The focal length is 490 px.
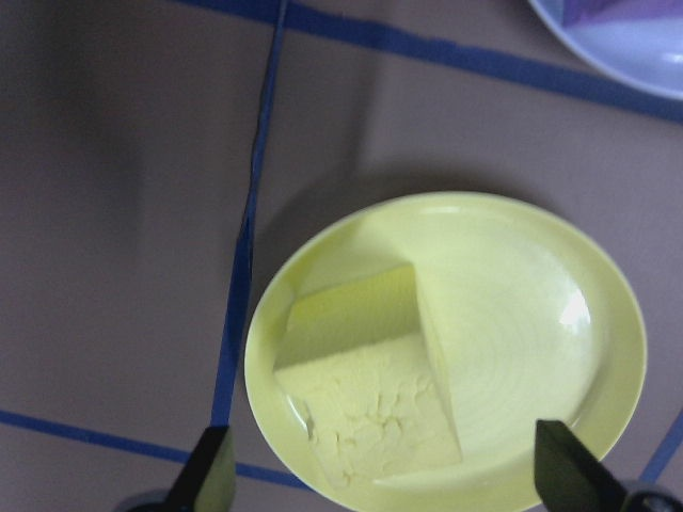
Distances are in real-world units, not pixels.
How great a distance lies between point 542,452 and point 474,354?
105mm

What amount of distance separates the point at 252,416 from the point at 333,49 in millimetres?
193

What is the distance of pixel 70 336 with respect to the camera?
260 millimetres

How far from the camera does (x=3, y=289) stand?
0.251 meters

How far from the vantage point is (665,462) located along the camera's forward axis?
0.269m

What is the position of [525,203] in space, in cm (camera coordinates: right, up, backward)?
(7.9, 2.3, -21.7)

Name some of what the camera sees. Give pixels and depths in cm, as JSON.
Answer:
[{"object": "small yellow plate", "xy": [535, 320], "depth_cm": 23.5}, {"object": "yellow foam block", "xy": [368, 383], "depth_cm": 19.0}]

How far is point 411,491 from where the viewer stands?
0.276m

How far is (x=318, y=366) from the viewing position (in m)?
0.189

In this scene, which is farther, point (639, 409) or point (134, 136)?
point (639, 409)

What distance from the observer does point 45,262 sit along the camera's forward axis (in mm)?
244

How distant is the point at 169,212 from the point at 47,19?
9.1cm

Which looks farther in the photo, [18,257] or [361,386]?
[18,257]

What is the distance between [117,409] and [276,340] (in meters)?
0.114

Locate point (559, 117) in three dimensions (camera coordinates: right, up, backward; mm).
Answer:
(88, 56, -202)

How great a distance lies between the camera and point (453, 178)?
215 millimetres

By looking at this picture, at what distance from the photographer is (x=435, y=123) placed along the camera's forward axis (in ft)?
0.677

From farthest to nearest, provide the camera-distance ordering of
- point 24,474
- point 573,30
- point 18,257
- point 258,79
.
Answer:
1. point 24,474
2. point 18,257
3. point 258,79
4. point 573,30
